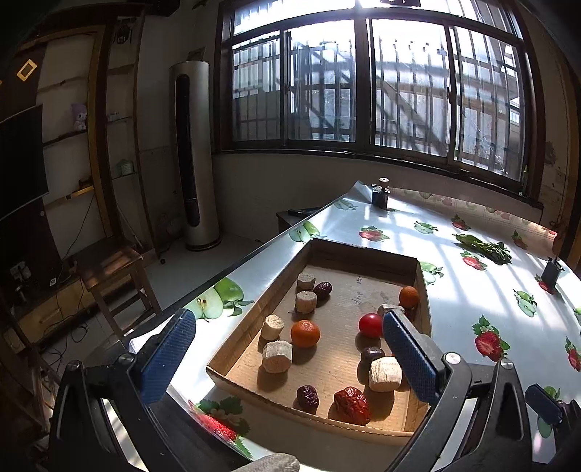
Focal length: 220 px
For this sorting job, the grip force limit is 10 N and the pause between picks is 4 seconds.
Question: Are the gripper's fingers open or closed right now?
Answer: The gripper is open, with its two fingers spread apart.

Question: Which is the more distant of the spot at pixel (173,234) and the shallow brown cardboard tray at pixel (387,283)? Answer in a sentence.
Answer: Between the spot at pixel (173,234) and the shallow brown cardboard tray at pixel (387,283), the object deeper in the scene is the spot at pixel (173,234).

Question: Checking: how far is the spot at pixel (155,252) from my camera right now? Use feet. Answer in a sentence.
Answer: The distance from the camera to the spot at pixel (155,252) comes out to 5.8 ft.

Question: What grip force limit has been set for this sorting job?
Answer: The grip force limit is 10 N.

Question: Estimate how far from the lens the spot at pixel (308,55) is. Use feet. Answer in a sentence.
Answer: The spot at pixel (308,55) appears at a camera distance of 4.1 ft.

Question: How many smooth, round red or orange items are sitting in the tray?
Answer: Three.

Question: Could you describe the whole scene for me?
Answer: A gripper with blue-padded fingers reaches over a table covered with a shiny white cloth printed with fruit and leaves. On the table is a shallow brown tray holding round red and orange items, pale chunky pieces and dark wrinkled ones. Behind it are a large barred window, a tall white column-shaped appliance, a wooden stool and some shelves.

